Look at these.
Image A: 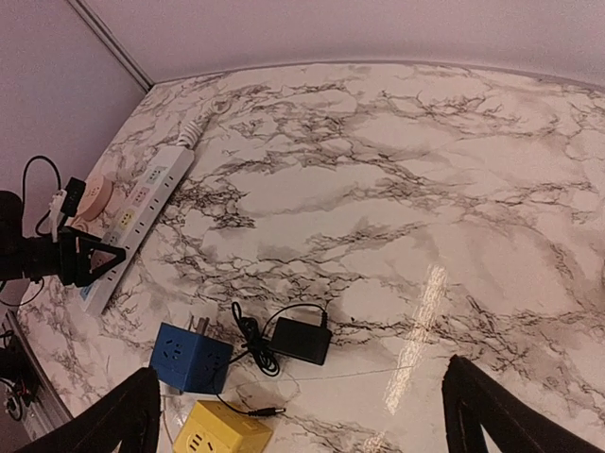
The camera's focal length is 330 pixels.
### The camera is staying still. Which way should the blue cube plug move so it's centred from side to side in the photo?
Right.

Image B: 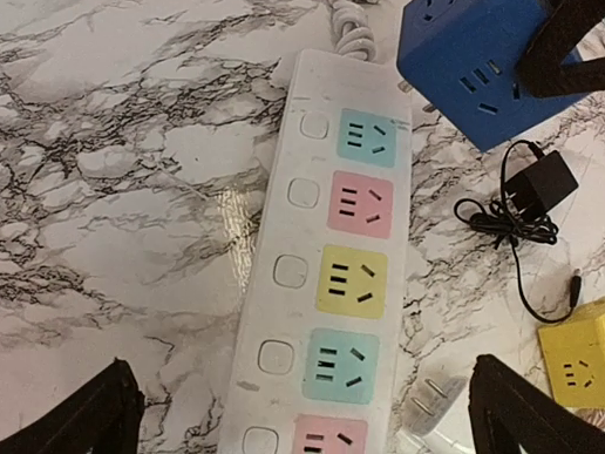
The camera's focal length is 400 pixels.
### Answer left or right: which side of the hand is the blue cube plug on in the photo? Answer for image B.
Right.

